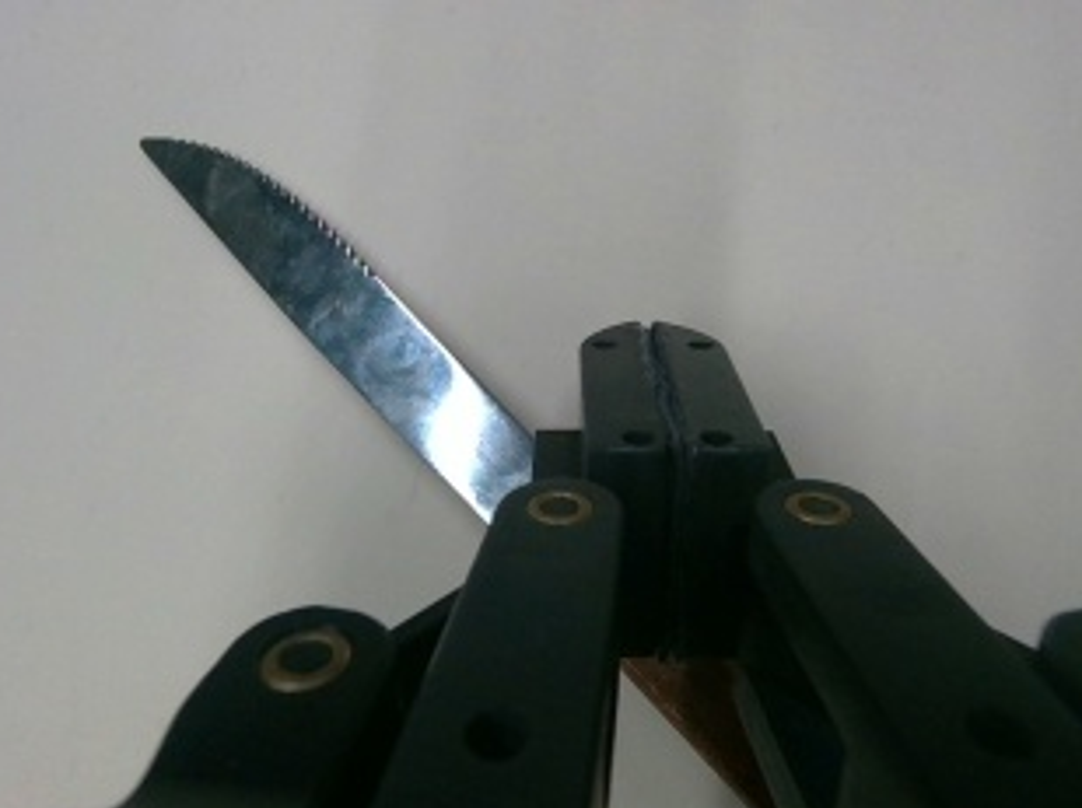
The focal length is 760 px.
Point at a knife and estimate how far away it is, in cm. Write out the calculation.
Pixel: (351, 330)
Edge pixels: (306, 338), (373, 275)
Apparent size = √((373 - 306)² + (338 - 275)²) = 92 px
Physical size ≈ 1.5 cm
Distance = focal length · physical size / apparent size = 760 · 1.5 / 92 = 12.4 cm
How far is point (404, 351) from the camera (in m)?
0.12
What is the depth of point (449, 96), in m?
0.13
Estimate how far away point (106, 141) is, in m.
0.14
